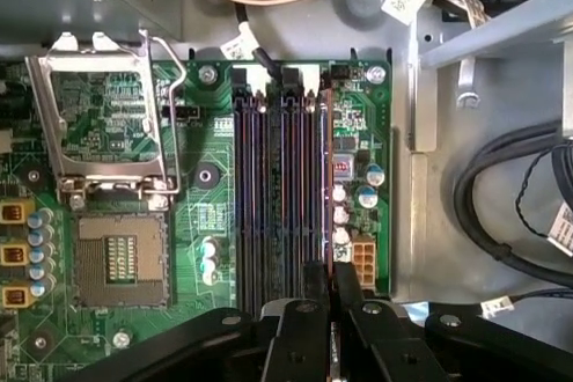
What does the CPU socket measure across (centimetres)?

4.1

For the log: distance between the CPU socket at pixel x=117, y=256 and the ram at pixel x=327, y=180 (centimetres)?

9.8

